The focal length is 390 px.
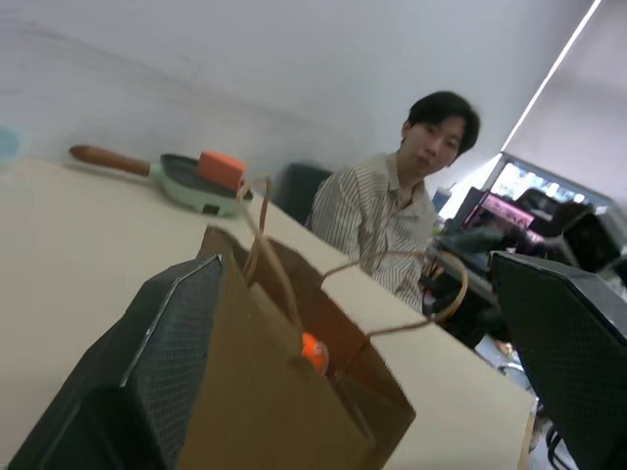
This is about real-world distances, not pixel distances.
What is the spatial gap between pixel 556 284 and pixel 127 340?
80mm

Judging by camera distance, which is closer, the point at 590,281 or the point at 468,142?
the point at 590,281

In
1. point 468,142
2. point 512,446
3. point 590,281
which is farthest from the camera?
point 468,142

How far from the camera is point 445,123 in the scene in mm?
1053

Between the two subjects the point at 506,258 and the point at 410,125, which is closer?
the point at 506,258

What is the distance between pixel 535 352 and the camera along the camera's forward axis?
0.08 metres

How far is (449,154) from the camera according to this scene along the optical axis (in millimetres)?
1097

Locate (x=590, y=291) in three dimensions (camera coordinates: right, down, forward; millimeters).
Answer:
(52, 10, 70)

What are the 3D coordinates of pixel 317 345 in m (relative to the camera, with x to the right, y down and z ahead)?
(0.006, 0.087, 0.309)

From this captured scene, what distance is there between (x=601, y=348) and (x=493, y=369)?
0.74 metres

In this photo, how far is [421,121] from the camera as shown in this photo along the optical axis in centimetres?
108.7

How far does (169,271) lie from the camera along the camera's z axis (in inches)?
3.33

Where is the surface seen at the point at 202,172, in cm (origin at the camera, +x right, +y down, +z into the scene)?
(-24.2, -14.4, 87.0)

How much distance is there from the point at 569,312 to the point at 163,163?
800 millimetres

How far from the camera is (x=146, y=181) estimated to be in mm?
788

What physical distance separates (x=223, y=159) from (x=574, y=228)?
0.70 metres

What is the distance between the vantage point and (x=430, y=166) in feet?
3.71

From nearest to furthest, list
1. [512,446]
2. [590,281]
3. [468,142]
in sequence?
[590,281], [512,446], [468,142]

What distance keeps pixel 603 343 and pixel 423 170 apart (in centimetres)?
115.2

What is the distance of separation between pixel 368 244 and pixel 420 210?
21.8 centimetres

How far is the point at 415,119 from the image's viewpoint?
3.627ft

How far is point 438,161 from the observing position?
1105 millimetres
